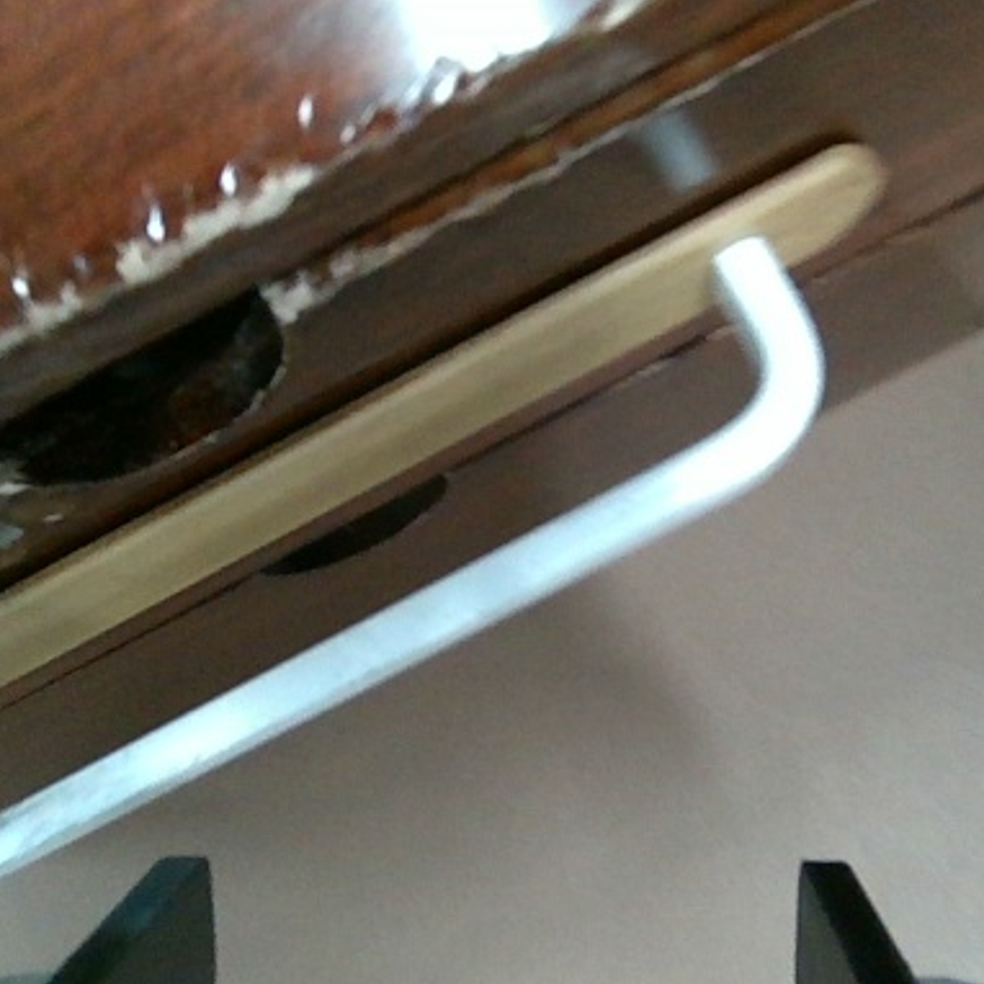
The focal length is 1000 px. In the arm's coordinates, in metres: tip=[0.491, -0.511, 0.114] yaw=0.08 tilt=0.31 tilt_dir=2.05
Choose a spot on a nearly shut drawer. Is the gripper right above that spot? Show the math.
Nearly shut drawer: pixel (351, 462)
Where the gripper would land: (587, 838)
Error right in the image ≈ -0.017 m
Error up in the image ≈ 0.070 m
Image right, in the arm's axes = (cos(yaw), sin(yaw)) = (cos(0.08), sin(0.08)) = (0.997, 0.080)
Image up, in the arm's axes = (-sin(yaw), cos(yaw)) = (-0.080, 0.997)
Move = error right * image right + error up * image up = -0.017 * (0.997, 0.080) + 0.070 * (-0.080, 0.997) = (-0.023, 0.068) m
Goal = tip + move = (0.491, -0.511) + (-0.023, 0.068) = (0.468, -0.443) m
Distance to move = sqrt((-0.023)^2 + 0.068^2) = 0.072 m
Lined up (within 0.02 m)? 0.072 >= 0.02, so no
